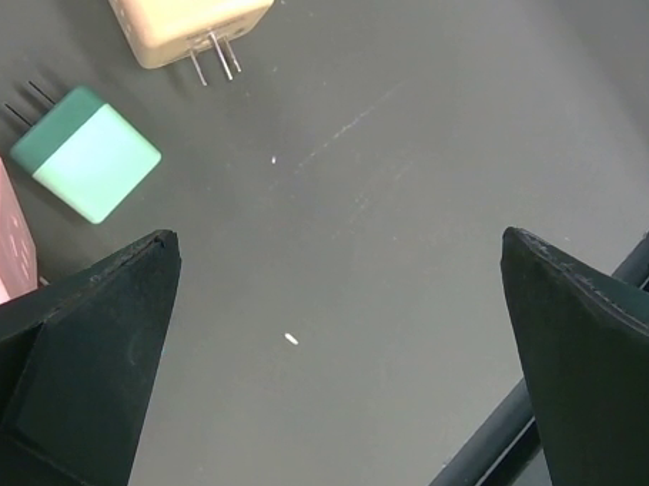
Which side of centre would the green plug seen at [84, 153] appear on in a copy of this photo wrongly mirrored left-to-right twice, right or left?
(A) left
(B) right
A
Would a gripper entering from the right border of the photo reach the green plug sooner than one entering from the left border?
(A) yes
(B) no
B
